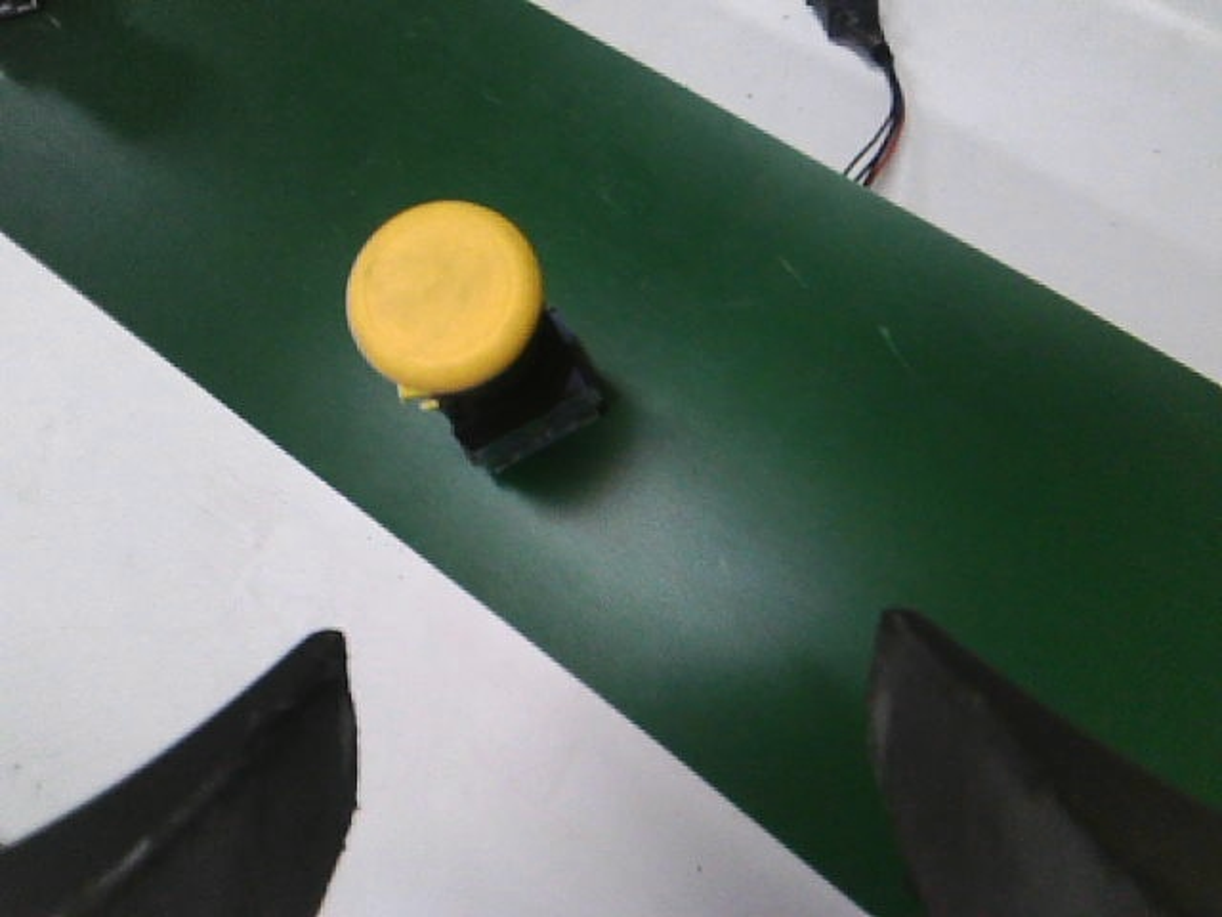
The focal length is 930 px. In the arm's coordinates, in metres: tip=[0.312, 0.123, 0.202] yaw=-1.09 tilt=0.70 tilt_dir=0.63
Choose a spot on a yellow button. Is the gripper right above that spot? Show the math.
Yellow button: pixel (447, 281)
Spot straight below the gripper: (678, 723)
Gap right in the image ≈ -0.032 m
Gap up in the image ≈ 0.074 m
Image right, in the arm's axes = (cos(yaw), sin(yaw)) = (cos(-1.09), sin(-1.09)) = (0.462, -0.887)
Image up, in the arm's axes = (-sin(yaw), cos(yaw)) = (0.887, 0.462)
Move = gap right × image right + gap up × image up = -0.032 × (0.462, -0.887) + 0.074 × (0.887, 0.462) = (0.051, 0.063) m
New position = tip + move = (0.312, 0.123) + (0.051, 0.063) = (0.363, 0.186) m
Length of the move = √(0.051² + 0.063²) = 0.081 m
Lined up (within 0.02 m)? 0.081 ≥ 0.02, so no
